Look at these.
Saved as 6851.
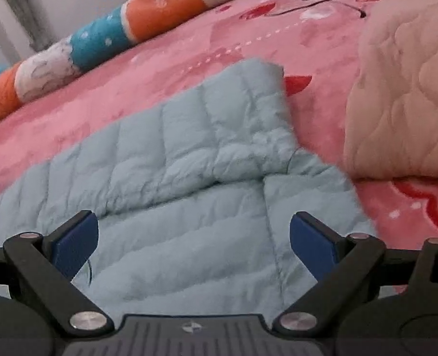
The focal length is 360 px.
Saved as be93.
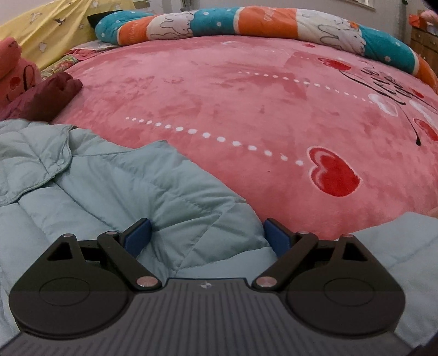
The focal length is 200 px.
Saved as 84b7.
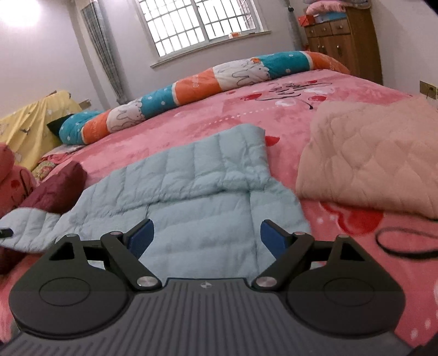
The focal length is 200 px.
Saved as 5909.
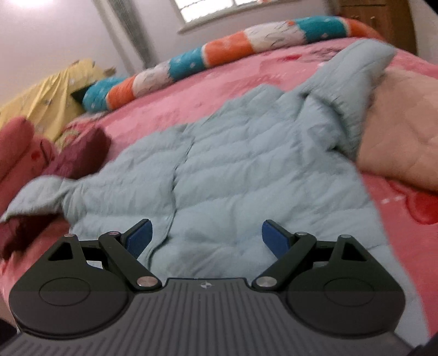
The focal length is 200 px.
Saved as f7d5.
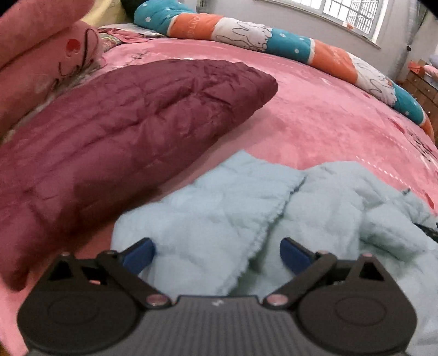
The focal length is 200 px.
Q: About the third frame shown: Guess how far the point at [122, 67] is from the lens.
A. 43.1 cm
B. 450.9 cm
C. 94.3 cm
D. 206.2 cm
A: D
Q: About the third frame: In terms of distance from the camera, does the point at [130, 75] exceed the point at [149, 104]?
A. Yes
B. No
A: A
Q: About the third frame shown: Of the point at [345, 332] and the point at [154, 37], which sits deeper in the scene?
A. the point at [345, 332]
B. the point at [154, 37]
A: B
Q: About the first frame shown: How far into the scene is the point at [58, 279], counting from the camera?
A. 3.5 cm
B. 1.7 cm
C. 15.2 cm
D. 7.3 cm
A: D
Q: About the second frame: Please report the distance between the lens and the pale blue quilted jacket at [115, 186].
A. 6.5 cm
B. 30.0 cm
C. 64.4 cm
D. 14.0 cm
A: D
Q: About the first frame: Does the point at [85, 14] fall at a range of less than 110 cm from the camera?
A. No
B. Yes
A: A
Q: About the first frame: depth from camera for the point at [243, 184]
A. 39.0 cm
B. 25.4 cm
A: B
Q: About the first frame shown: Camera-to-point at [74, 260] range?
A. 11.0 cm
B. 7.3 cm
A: A
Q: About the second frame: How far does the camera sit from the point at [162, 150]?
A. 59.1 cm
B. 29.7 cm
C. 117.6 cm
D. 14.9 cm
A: D
